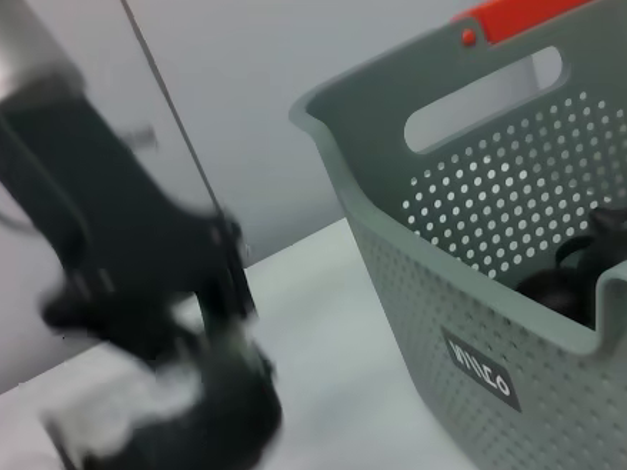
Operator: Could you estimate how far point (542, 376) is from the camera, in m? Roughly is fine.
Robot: around 0.30 m
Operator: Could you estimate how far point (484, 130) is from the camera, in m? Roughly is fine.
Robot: around 0.53 m
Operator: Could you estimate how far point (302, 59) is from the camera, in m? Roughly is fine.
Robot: around 0.78 m
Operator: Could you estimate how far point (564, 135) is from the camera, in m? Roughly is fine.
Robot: around 0.55 m
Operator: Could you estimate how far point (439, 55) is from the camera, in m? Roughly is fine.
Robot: around 0.50 m
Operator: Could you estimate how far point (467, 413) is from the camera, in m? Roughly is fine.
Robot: around 0.41 m
